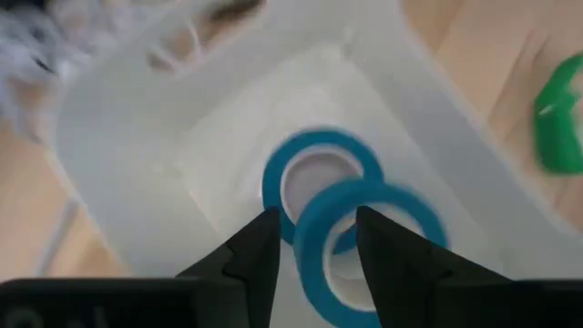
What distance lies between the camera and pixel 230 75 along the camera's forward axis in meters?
0.157

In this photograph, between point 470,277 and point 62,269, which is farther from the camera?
point 62,269

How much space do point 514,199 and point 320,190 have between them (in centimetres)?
11.8

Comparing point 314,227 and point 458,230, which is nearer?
point 314,227

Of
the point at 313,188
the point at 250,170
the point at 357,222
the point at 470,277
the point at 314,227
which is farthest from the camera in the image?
the point at 250,170

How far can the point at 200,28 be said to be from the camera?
0.599 ft

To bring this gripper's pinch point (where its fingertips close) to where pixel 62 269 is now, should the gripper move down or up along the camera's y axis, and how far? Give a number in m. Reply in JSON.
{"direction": "down", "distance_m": 0.042}

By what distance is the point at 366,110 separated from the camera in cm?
17.3

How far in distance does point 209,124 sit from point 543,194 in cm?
19.9

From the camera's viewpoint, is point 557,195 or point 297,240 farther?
point 557,195

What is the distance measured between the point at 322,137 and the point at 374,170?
30mm

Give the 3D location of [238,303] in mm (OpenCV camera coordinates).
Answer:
(-10, 24, 52)

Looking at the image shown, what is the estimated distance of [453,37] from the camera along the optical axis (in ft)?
0.591

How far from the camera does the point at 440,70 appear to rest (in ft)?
0.586

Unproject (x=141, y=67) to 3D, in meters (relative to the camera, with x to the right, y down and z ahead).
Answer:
(-0.081, -0.053, 0.156)

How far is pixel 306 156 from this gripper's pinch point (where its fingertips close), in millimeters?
43

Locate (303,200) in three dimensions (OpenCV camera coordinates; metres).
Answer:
(0.005, 0.017, 0.148)

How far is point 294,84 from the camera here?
0.572 feet

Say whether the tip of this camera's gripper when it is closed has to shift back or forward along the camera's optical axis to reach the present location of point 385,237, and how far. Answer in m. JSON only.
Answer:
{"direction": "back", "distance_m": 0.030}

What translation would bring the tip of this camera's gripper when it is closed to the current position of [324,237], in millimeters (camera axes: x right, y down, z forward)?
(3, 11, 16)

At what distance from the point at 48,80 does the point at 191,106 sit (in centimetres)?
7.6

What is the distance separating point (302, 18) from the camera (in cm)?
17.8

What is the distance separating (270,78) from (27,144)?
15.2 cm

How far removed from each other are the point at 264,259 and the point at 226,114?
0.119m

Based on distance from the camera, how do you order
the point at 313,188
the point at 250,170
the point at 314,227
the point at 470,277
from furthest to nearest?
the point at 250,170
the point at 313,188
the point at 314,227
the point at 470,277

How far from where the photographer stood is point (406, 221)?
0.131m

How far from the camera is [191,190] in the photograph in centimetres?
16.8
